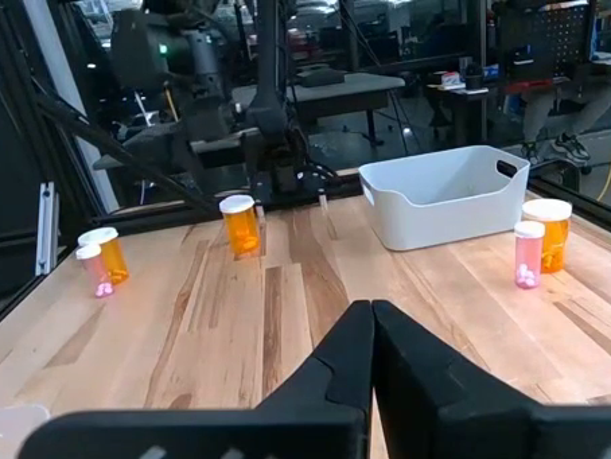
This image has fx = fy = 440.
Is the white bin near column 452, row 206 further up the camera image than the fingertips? Yes
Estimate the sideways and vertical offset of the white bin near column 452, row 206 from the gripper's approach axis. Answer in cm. Right: 12.8cm, then down: 8.3cm
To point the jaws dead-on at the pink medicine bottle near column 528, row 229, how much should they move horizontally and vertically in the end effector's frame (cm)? Right: 17.1cm, then down: 7.6cm
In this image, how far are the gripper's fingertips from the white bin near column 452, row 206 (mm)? 425mm
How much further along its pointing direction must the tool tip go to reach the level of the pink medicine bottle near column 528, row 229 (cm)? 29.1cm
